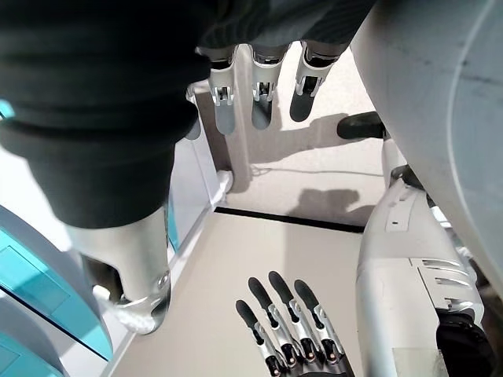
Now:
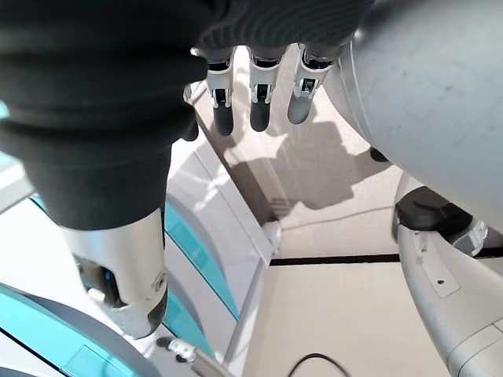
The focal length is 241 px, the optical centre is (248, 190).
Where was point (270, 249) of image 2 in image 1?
[219, 196]
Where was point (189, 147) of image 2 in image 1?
hidden
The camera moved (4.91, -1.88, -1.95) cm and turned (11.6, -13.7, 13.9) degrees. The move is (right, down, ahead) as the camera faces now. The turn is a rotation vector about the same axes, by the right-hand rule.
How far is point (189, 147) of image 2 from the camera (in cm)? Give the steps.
Same point in image 1: hidden, so can't triangulate
Depth by eye ≈ 61.4 cm
